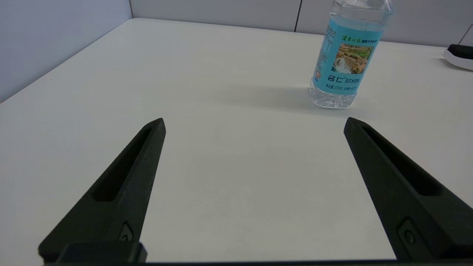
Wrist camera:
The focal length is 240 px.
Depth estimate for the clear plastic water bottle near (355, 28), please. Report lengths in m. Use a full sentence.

The estimated depth of the clear plastic water bottle near (355, 28) from the camera is 0.260 m.

